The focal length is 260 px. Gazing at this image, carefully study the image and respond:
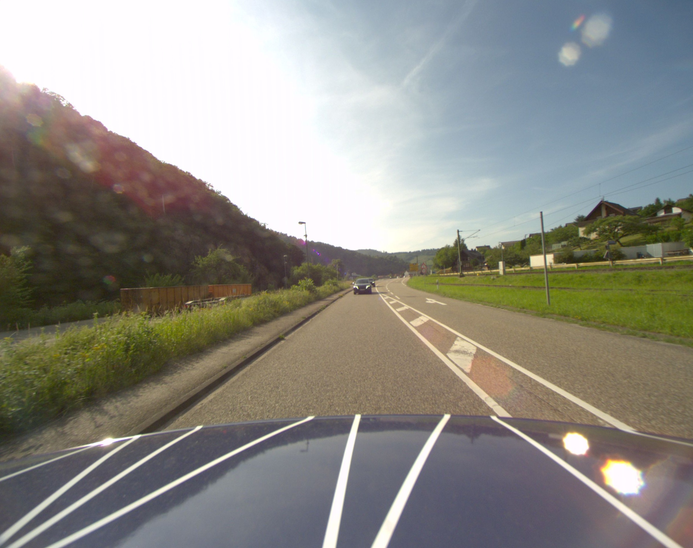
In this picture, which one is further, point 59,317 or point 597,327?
point 59,317

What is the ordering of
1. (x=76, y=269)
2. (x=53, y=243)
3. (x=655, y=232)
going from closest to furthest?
(x=655, y=232)
(x=53, y=243)
(x=76, y=269)

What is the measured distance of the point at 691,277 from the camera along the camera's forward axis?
11.9 metres

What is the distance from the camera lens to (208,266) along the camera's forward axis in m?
38.9

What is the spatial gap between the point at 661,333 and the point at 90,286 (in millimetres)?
103184

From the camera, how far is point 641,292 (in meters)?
10.7

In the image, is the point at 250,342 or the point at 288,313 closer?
the point at 250,342

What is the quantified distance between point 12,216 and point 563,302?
111 m

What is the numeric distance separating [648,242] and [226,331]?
70399 millimetres

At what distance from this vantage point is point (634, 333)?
5916 mm

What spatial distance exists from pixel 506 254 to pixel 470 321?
57.4 m

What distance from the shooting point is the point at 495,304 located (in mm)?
12494

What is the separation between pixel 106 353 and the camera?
429cm

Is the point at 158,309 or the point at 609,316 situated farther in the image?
the point at 158,309

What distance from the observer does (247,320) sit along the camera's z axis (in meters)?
9.08

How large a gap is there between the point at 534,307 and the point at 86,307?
34007 millimetres

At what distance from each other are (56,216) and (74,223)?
3819 millimetres

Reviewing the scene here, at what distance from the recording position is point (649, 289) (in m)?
12.6

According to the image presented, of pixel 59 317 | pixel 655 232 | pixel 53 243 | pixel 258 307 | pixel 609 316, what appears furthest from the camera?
pixel 53 243

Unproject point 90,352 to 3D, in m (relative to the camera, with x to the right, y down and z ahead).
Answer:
(-4.51, 1.39, 4.85)

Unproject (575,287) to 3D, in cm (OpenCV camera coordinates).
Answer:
(1547, 93, 1700)

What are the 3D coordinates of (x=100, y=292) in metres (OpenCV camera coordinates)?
(-67.16, 5.11, 75.68)

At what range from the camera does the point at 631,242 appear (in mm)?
49097
